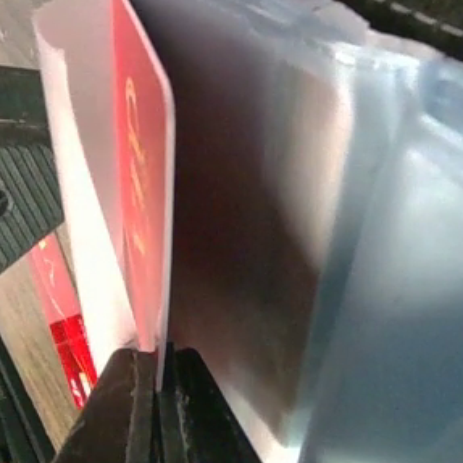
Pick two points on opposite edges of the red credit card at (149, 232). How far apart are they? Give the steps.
Actual size ≈ 4.3 cm
Edge pixels: (139, 22), (156, 349)
Apparent size = √((156 − 139)² + (349 − 22)²) = 327 px
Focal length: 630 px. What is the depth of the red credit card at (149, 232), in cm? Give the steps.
Depth = focal length × actual size / apparent size = 630 × 4.3 / 327 = 8.3 cm
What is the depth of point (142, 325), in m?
0.09
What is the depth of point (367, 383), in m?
0.07
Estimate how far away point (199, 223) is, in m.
0.10
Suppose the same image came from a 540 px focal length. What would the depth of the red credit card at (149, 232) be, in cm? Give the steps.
Depth = focal length × actual size / apparent size = 540 × 4.3 / 327 = 7.1 cm
